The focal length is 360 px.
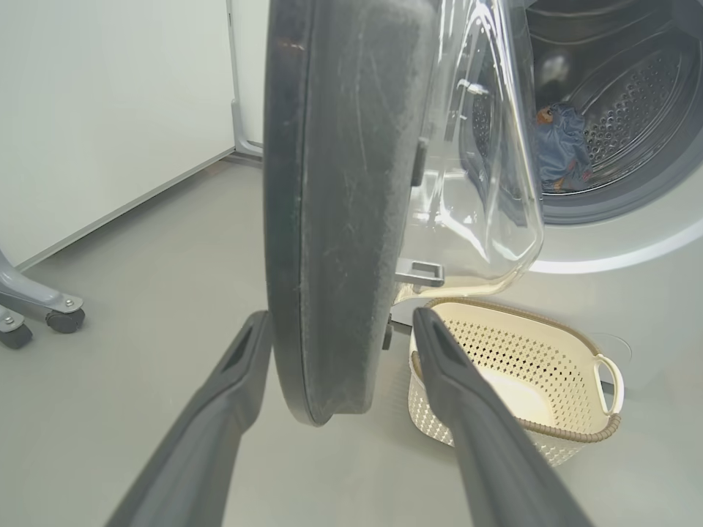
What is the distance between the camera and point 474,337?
59.0 cm

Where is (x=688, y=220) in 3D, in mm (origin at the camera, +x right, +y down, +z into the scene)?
(420, -54, 448)

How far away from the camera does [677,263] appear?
47.0 cm

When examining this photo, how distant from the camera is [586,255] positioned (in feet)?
1.67

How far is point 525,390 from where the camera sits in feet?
1.91

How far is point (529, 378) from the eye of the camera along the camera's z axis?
58.1 centimetres

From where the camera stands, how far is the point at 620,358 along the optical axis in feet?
1.79

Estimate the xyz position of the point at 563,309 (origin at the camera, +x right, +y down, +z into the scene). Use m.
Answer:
(0.319, 0.070, 0.542)

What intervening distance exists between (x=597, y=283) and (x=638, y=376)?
17.9cm

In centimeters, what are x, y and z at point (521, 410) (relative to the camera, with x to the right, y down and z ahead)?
(27.0, 23.4, 56.4)

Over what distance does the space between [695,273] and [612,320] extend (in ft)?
0.37

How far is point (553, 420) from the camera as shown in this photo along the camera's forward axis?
20.68 inches

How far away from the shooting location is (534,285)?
542mm

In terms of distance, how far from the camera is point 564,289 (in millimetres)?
534
